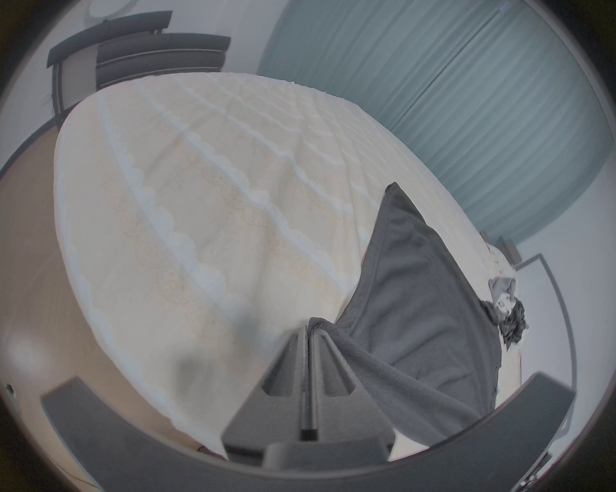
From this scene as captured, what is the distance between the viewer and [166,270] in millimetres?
83

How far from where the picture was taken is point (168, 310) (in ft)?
0.244

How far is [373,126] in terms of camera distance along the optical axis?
68.5 cm

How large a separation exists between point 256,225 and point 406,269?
17.9 cm

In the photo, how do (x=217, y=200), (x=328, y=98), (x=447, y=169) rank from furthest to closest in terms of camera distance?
(x=447, y=169) → (x=328, y=98) → (x=217, y=200)

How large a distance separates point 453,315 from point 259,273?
0.278m

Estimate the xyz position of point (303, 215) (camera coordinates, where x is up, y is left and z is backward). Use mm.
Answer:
(30, 2, -159)

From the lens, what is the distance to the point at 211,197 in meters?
0.120

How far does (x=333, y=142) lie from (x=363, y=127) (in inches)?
15.66

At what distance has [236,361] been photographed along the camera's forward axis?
8.0 centimetres

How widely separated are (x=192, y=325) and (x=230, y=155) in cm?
15.9

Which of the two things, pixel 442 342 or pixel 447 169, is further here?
pixel 447 169

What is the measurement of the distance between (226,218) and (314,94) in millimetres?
696

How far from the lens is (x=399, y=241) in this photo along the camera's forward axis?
0.207 meters

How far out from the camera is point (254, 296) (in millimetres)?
103

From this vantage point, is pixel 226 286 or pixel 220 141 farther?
pixel 220 141

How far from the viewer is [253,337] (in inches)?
3.57

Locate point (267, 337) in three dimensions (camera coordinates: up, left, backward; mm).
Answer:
(-56, 24, -94)

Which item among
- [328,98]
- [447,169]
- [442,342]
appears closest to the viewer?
[442,342]

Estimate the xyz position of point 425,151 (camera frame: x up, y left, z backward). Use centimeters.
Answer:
(80.8, -101.2, -110.8)

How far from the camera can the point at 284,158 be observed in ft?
0.614
